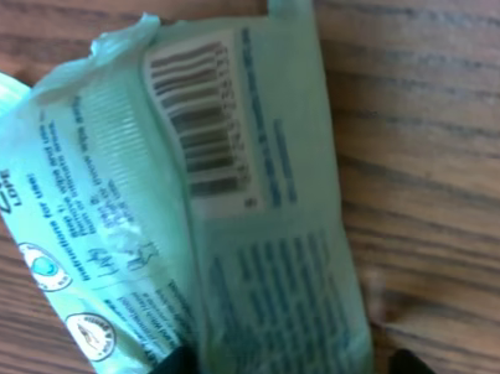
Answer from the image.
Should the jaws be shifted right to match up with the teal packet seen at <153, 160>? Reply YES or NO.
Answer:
NO
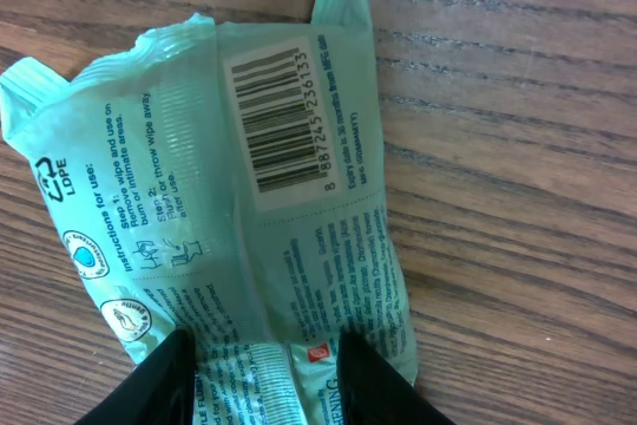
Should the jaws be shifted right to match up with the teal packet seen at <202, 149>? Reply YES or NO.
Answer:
NO
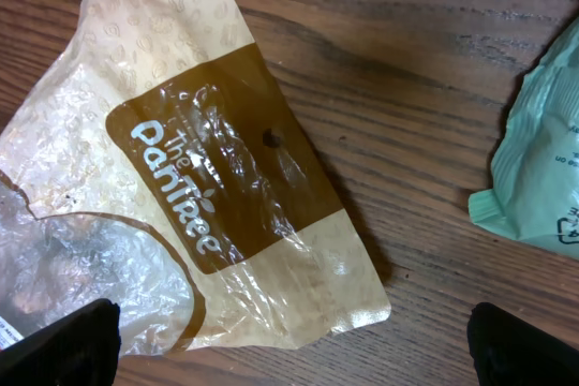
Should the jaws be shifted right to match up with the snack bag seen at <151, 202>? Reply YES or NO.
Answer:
NO
